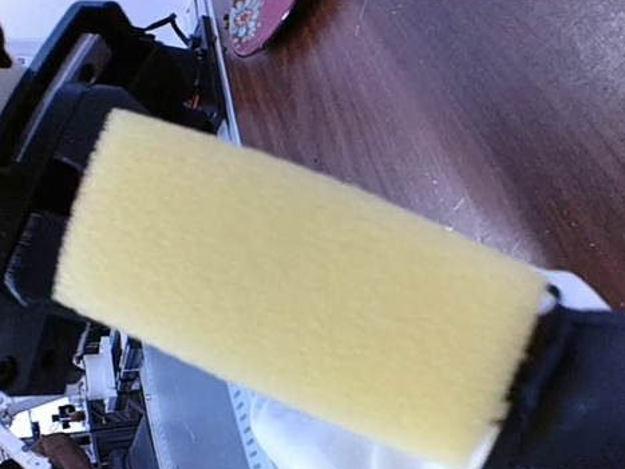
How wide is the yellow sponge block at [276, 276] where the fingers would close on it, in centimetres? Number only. 3.0
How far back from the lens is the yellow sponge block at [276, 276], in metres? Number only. 0.058
